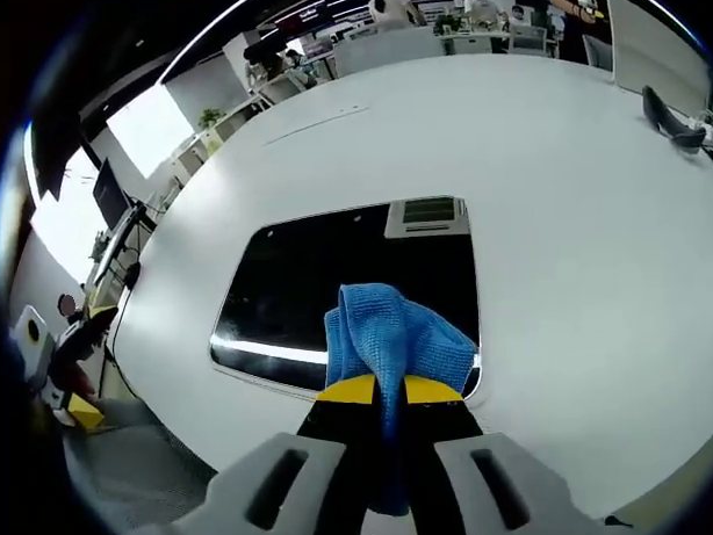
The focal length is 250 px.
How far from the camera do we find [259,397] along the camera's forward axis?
158 millimetres

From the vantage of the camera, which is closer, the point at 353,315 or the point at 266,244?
the point at 353,315

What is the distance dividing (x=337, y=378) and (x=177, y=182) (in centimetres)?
558.4

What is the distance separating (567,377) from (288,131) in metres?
0.65

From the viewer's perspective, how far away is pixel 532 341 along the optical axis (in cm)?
11.3

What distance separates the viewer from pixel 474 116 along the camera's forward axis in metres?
0.28

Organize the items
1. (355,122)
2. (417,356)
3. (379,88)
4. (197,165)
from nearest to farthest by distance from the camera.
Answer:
(417,356)
(355,122)
(379,88)
(197,165)

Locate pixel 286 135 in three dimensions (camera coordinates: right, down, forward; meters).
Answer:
(-0.171, -0.311, 0.500)

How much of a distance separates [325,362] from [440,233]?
0.402ft

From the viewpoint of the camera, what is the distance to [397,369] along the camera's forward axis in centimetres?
9.6

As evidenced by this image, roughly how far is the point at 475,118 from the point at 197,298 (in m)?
0.45

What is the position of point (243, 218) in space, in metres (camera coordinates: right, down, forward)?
(-0.164, -0.070, 0.321)

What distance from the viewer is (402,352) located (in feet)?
0.33

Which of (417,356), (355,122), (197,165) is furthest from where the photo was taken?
(197,165)

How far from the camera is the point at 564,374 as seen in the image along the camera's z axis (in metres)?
0.09

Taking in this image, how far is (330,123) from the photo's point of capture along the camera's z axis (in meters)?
0.43

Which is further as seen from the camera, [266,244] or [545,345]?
[266,244]

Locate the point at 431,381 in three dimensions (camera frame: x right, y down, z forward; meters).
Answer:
(0.032, 0.049, 0.094)

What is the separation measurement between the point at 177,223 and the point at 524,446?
2.348ft

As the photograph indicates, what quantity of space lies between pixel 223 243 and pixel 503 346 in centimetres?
34.0

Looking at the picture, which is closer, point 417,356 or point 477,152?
point 417,356

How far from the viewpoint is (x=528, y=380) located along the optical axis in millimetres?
102

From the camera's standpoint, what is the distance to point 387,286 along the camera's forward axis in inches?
4.80
